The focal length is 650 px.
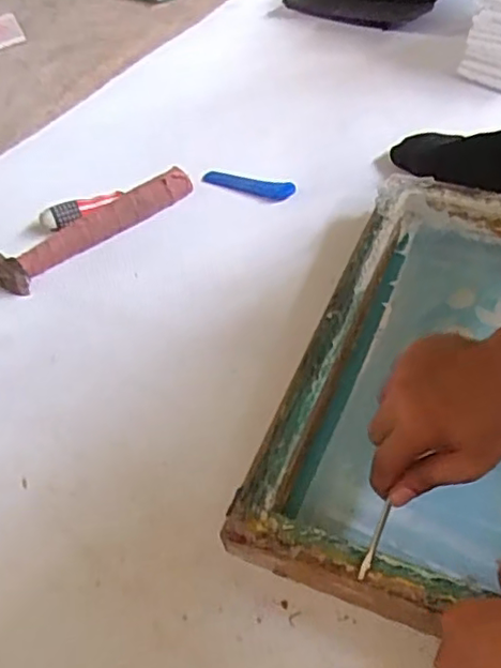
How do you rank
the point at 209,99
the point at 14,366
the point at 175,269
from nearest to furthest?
the point at 14,366
the point at 175,269
the point at 209,99

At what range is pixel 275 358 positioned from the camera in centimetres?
67.6

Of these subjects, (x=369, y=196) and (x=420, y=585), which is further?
(x=369, y=196)

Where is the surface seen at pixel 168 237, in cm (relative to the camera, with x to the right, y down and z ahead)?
(-9.5, -11.6, 78.0)

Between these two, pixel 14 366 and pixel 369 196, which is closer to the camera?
pixel 14 366

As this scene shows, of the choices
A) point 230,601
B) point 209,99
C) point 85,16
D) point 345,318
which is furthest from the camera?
point 85,16

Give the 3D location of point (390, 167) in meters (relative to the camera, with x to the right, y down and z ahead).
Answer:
(0.184, -0.218, 0.835)

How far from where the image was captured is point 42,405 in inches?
25.37

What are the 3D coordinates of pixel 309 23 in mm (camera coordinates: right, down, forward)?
(105, -535, 1107)

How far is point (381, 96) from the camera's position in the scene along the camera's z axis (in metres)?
0.993

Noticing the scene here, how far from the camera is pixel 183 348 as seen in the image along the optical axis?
2.272 feet

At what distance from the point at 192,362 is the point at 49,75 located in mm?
740

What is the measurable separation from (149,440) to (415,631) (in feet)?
0.931

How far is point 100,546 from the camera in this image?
0.529 m

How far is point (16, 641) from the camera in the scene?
0.484m

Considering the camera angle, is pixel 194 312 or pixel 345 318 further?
pixel 194 312

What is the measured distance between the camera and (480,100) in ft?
3.016

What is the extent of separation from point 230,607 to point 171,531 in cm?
8.3

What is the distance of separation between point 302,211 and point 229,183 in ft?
0.337

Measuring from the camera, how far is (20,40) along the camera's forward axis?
1238mm

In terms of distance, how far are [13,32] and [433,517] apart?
1190 mm

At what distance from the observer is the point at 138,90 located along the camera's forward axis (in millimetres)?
1042

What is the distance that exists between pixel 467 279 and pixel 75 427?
416 millimetres
